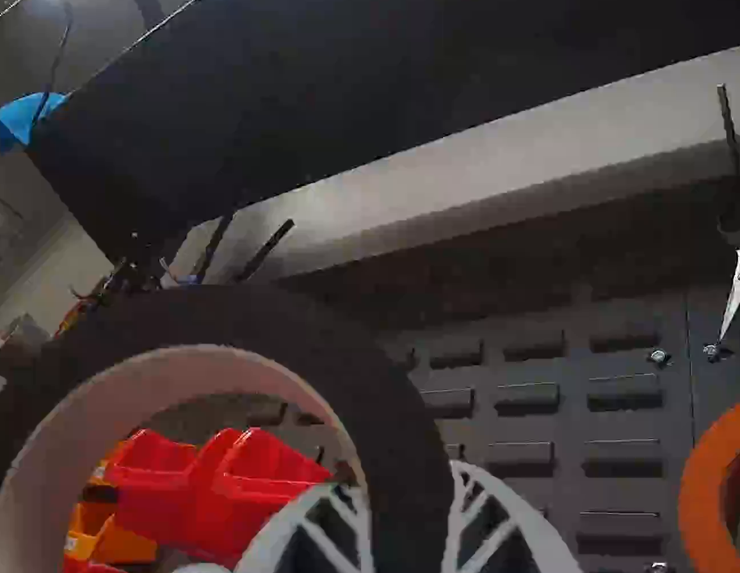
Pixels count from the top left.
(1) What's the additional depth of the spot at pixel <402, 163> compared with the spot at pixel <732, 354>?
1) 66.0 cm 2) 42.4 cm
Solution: 1
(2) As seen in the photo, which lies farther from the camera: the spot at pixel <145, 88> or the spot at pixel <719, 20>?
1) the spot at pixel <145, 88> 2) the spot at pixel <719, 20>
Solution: 1
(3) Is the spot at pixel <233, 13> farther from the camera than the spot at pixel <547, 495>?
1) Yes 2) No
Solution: 1
